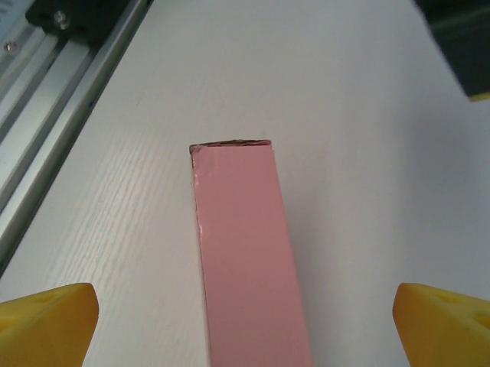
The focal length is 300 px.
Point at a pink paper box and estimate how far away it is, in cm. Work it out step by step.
Location: (245, 260)
Edge pixels: (201, 260), (291, 251)
Size in the image = sqrt((291 - 201)^2 + (260 - 251)^2) = 90 px
True size: about 3.9 cm
Distance = focal length * true size / size in the image = 300 * 3.9 / 90 = 13.0 cm
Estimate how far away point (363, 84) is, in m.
0.30
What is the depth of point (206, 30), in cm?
30.0
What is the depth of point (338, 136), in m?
0.27
